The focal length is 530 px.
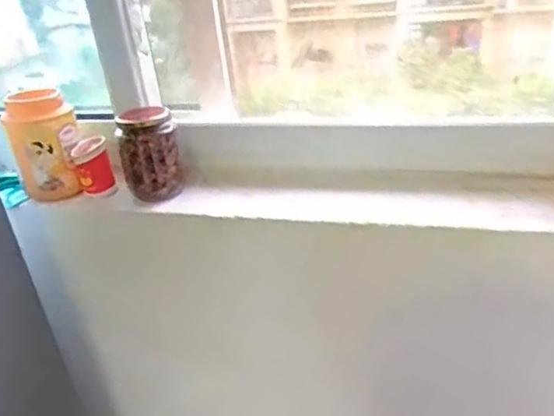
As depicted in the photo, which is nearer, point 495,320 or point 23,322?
point 495,320

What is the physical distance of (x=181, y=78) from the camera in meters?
0.88

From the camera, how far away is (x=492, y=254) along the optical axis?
62.2 cm

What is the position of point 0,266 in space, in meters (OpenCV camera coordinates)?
(-0.384, 0.081, 0.751)

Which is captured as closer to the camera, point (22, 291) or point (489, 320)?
point (489, 320)

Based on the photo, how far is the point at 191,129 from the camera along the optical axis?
0.83 meters

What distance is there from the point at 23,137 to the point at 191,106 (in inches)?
10.04

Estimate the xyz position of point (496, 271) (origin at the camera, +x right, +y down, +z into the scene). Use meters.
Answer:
(0.260, 0.075, 0.625)

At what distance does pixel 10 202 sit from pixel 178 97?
31.0 cm

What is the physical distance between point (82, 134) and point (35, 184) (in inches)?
4.19

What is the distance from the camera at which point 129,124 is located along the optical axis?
77.2cm

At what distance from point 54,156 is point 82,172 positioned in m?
0.04

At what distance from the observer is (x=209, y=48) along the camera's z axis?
81.6 centimetres

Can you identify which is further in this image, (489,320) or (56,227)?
(56,227)

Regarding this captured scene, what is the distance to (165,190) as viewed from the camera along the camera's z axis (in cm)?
81.0

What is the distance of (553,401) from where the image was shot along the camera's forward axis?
2.167 feet

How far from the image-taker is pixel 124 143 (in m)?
0.79

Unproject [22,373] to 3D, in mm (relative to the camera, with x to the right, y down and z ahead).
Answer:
(-419, 273, 892)

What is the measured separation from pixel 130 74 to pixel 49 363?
508mm

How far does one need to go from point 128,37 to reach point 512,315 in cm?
65.1

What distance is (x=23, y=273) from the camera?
813mm
